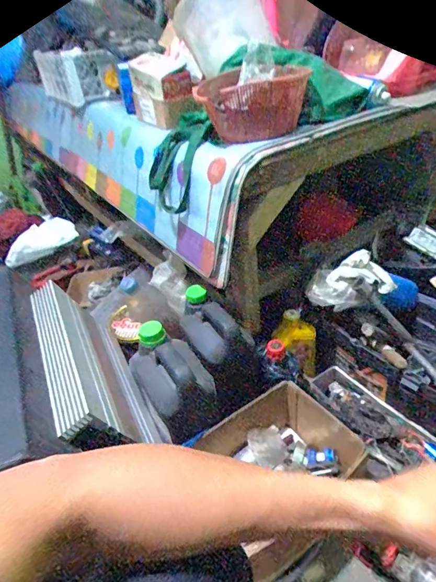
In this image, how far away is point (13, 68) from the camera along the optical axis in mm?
1347

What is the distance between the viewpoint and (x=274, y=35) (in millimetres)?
1005

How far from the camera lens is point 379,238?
3.316ft

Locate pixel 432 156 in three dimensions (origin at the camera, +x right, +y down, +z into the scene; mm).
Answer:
(508, -318, 937)

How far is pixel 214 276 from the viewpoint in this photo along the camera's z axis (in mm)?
760

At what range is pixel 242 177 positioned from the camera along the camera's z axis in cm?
65.4

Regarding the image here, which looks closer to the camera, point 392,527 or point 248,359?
point 392,527

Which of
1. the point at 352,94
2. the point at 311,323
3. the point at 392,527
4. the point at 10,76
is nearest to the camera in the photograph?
the point at 392,527

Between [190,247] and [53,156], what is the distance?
1070mm

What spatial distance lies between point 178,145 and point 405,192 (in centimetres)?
57.2

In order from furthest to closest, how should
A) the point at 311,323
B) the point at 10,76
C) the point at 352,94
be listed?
the point at 10,76 > the point at 311,323 > the point at 352,94

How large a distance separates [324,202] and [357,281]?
190 mm

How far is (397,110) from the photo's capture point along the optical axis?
811 millimetres

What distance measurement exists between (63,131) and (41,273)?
0.69 m

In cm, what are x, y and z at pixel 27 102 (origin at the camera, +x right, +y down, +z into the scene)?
(-68.9, -68.3, 143.1)

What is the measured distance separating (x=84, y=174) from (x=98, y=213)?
211mm

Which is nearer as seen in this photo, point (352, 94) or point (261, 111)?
point (261, 111)

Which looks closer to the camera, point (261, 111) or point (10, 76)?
point (261, 111)

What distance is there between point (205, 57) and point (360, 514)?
3.202 ft

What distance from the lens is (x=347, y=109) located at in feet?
2.49

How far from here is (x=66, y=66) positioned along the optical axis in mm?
1073

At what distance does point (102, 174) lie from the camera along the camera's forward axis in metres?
1.16

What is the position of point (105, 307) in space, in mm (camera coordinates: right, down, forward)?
(-350, 51, 1225)
